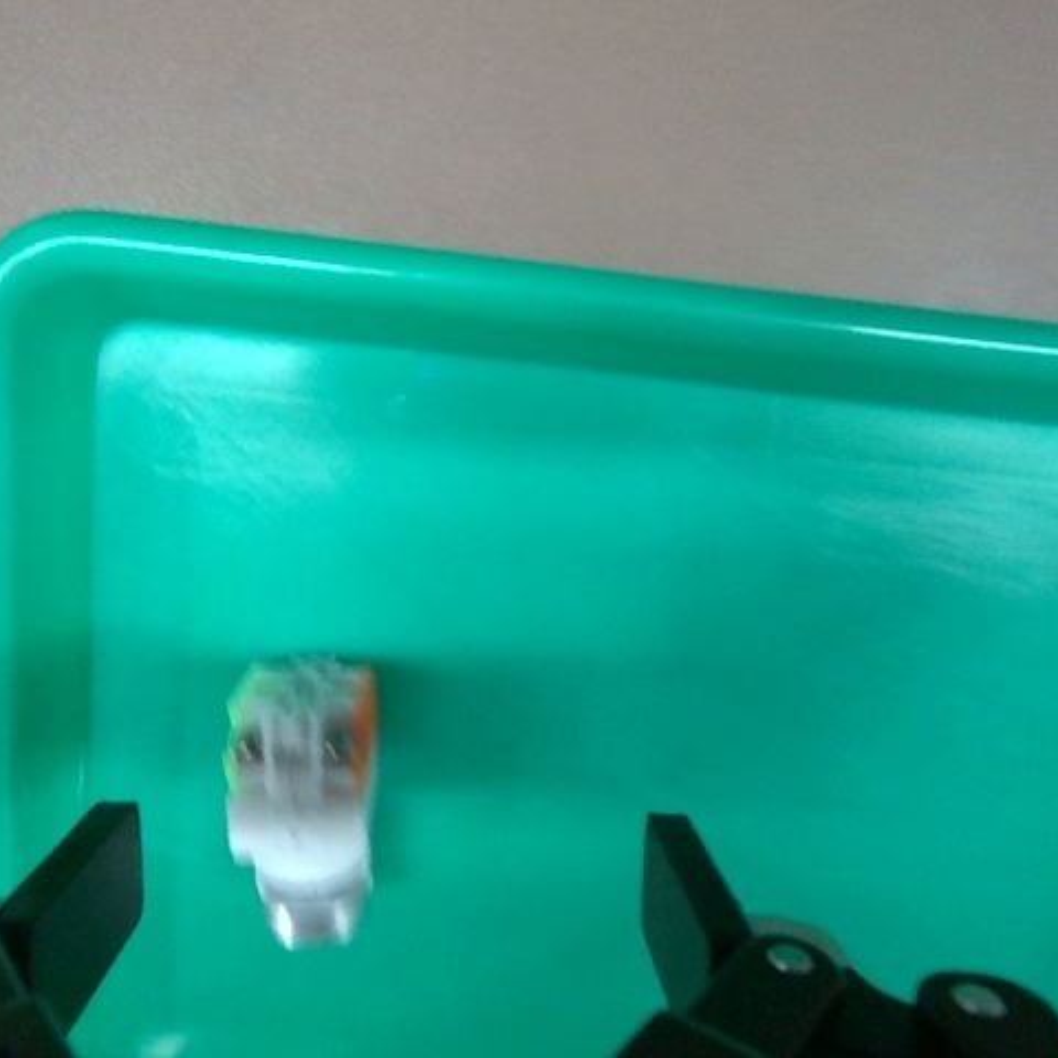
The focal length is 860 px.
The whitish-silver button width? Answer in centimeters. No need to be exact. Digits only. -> 3
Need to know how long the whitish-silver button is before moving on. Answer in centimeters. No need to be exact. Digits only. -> 7
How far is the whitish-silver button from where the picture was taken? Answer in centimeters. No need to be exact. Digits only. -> 18
